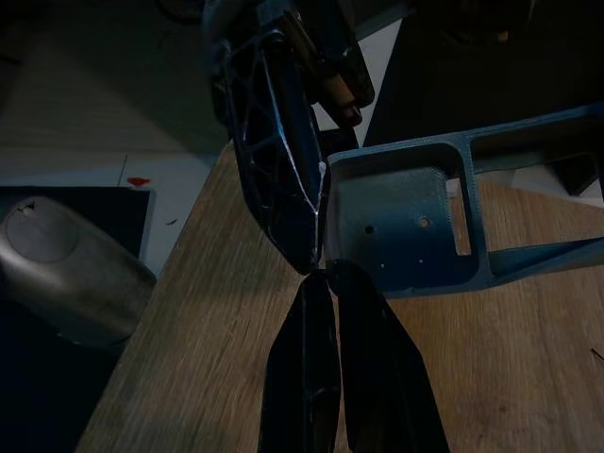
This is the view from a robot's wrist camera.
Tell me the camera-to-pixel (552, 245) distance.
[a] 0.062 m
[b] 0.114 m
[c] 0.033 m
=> b
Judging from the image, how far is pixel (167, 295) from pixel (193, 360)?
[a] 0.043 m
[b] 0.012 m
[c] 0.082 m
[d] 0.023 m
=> a
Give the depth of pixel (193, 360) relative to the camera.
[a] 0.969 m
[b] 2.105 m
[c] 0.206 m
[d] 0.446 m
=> c
